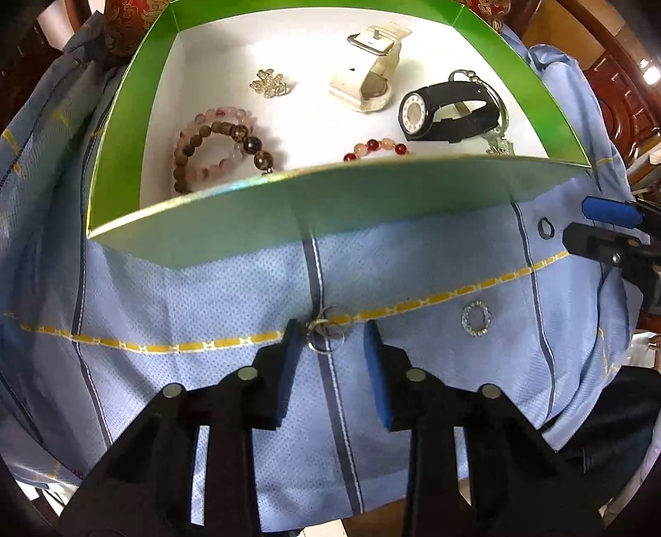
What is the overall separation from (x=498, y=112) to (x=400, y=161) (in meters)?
0.134

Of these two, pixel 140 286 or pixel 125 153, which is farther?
pixel 140 286

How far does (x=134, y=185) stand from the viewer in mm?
86

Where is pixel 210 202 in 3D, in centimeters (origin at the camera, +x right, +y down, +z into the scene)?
(-3.4, -1.7, 6.5)

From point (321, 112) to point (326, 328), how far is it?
0.454 feet

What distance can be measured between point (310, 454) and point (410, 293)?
0.354 feet

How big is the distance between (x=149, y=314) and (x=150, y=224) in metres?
0.080

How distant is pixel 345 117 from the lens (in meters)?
0.153

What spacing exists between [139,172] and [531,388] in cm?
28.7

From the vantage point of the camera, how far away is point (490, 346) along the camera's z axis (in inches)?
5.39

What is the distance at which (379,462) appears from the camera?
112 millimetres

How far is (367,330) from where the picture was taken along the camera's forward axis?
11.6 cm

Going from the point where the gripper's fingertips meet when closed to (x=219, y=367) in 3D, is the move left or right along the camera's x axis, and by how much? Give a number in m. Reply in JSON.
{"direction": "left", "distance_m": 0.058}

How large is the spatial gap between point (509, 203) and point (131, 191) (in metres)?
0.242

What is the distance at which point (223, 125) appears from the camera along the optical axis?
0.417 ft

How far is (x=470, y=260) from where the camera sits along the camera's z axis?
147 mm

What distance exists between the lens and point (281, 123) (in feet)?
0.479

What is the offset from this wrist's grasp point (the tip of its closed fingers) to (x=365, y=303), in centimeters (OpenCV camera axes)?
(1.9, -1.4, 0.3)

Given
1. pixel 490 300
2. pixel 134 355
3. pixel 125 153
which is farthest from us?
pixel 490 300

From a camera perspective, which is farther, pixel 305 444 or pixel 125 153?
pixel 305 444

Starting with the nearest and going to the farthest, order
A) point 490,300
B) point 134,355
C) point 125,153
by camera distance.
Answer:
point 125,153
point 134,355
point 490,300

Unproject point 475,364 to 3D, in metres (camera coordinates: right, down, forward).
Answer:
(0.093, 0.063, 0.133)

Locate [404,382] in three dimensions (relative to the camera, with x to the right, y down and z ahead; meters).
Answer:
(0.025, 0.039, 0.076)

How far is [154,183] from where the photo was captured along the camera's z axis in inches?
4.19

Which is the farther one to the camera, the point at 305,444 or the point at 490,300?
the point at 490,300

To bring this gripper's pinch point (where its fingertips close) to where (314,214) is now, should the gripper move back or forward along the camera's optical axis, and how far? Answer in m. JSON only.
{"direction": "back", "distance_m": 0.031}

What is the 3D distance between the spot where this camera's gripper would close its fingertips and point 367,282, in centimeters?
3.3
